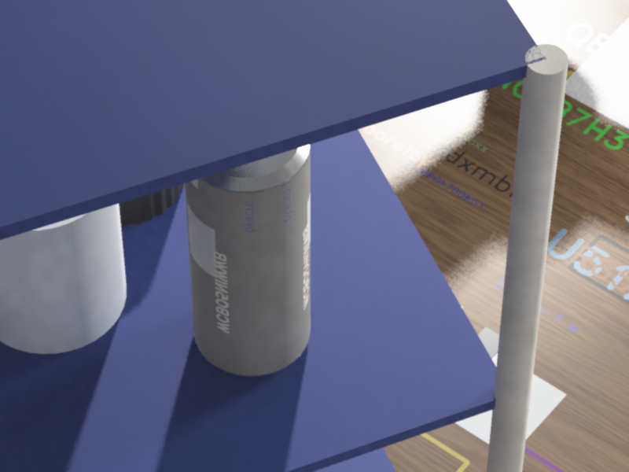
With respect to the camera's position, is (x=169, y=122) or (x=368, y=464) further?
(x=368, y=464)

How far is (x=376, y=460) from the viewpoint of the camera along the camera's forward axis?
134.4 centimetres

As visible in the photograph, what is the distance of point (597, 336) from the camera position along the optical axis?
1408 mm

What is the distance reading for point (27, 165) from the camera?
907mm

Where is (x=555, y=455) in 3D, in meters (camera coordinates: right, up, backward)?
(0.132, -0.120, -1.355)

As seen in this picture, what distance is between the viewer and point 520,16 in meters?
1.574

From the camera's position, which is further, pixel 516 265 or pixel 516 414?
pixel 516 414

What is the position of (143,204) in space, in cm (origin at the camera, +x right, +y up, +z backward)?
(-8.1, 1.5, -116.3)

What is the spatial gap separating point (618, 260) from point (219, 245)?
18.02 inches

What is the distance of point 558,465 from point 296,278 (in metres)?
0.331

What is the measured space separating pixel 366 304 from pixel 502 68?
0.745ft

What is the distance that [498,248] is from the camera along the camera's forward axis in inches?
57.07

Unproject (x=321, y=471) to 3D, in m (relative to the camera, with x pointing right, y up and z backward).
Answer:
(0.004, -0.128, -1.339)

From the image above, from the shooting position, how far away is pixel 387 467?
134.1cm

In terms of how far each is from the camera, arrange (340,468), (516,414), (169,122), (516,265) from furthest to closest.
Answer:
(340,468)
(516,414)
(516,265)
(169,122)

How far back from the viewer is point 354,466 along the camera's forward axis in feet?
4.401

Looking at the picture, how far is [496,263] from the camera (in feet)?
4.733

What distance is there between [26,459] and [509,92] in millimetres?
545

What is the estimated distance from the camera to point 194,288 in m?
1.085

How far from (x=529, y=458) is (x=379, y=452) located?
3.26 inches

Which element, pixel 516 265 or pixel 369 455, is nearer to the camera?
pixel 516 265

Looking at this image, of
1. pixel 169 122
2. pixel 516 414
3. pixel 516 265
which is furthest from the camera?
pixel 516 414

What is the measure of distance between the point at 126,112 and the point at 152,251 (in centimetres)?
24.2
